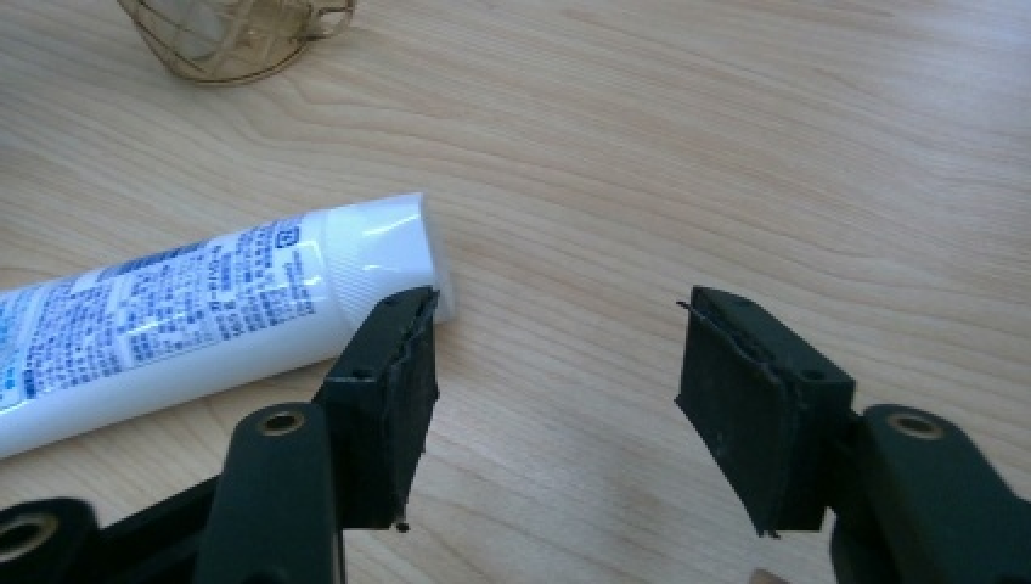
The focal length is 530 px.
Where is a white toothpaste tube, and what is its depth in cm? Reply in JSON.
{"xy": [137, 334], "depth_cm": 12.8}
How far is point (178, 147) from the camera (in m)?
0.208
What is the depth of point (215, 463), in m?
0.140
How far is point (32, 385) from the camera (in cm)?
12.8
